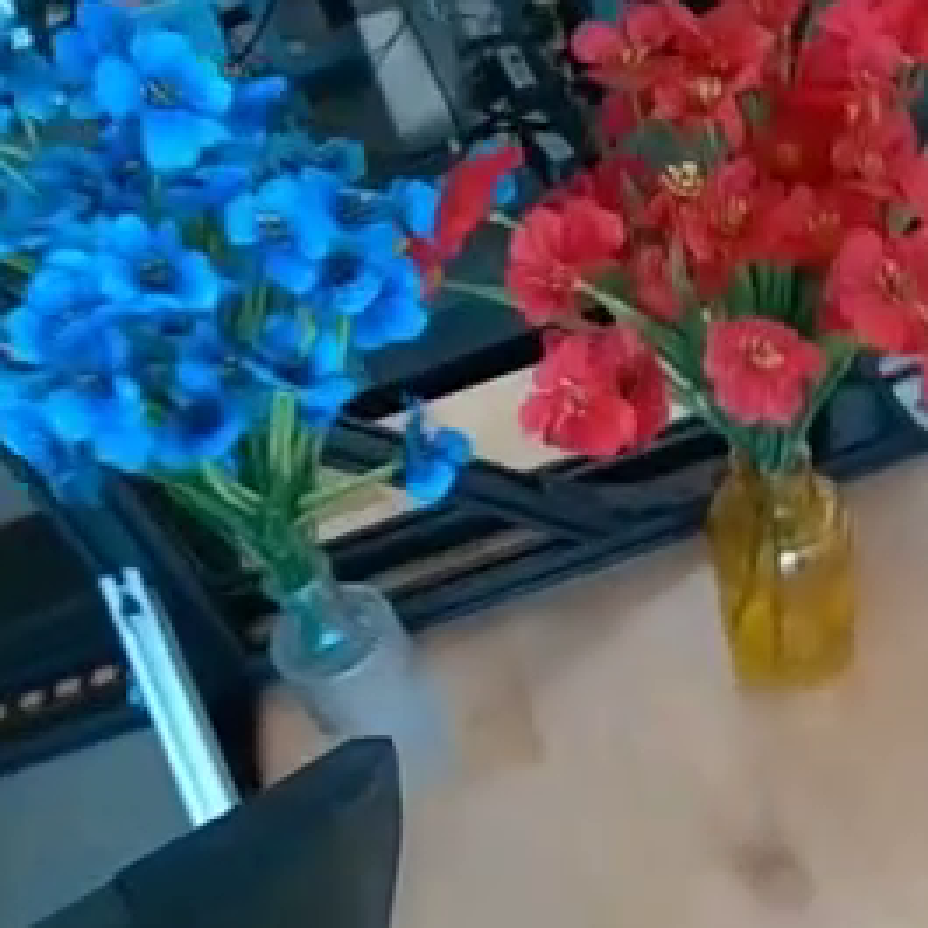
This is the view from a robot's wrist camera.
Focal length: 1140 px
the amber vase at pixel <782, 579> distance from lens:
19.7 inches.
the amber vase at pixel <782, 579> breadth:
2.4 inches.
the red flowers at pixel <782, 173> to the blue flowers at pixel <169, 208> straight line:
6.9 inches.
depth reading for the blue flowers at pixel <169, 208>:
12.6 inches.
